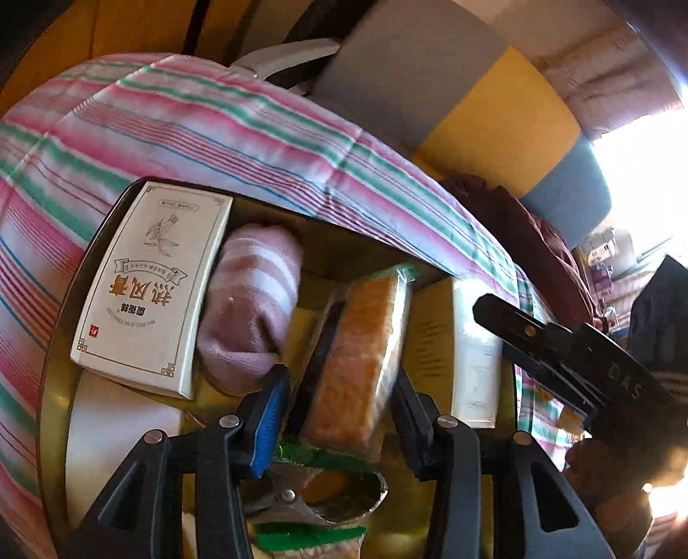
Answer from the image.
**Give me the depth of the rolled pink striped sock at (253, 305).
a) 104 mm
b) 22 mm
c) 48 mm
d) 226 mm**
a

**I need to know: is the surface at (241, 116) nearer the camera than the cracker pack at (357, 361) is?
a) No
b) Yes**
a

**Check: the surface at (362, 328) nearer than 50 mm to camera?
a) No
b) Yes**
a

